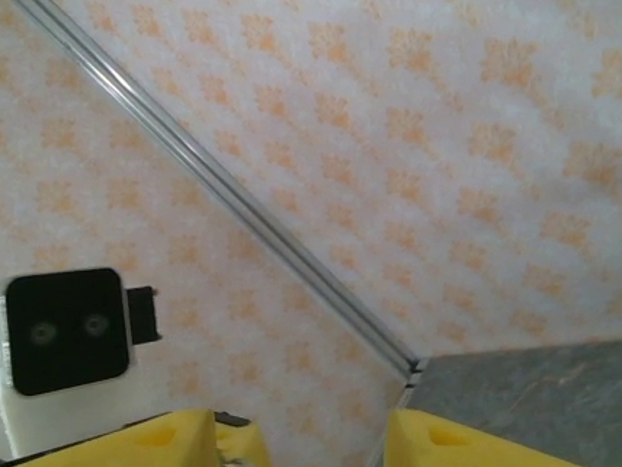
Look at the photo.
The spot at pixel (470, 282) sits 0.75 m from the camera.
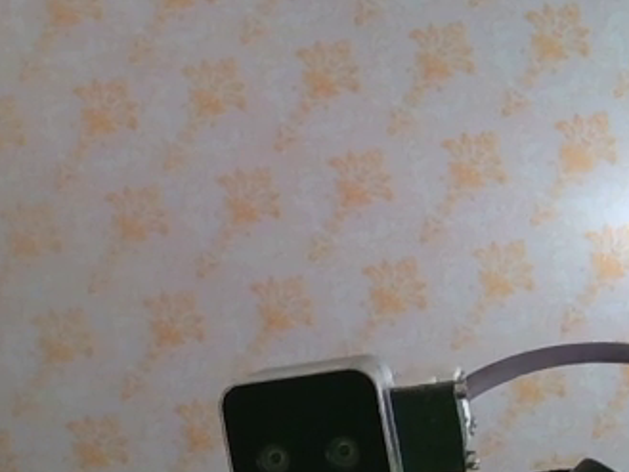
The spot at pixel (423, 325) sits 0.64 m from the camera.
